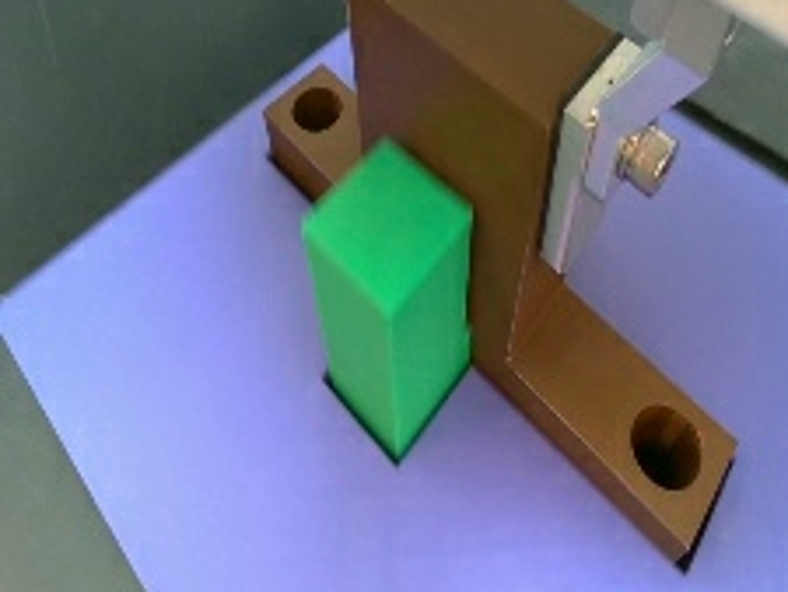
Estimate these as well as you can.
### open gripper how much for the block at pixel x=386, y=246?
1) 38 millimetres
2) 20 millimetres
1) 38 millimetres

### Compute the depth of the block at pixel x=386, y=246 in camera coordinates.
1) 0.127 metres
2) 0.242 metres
1) 0.127 metres

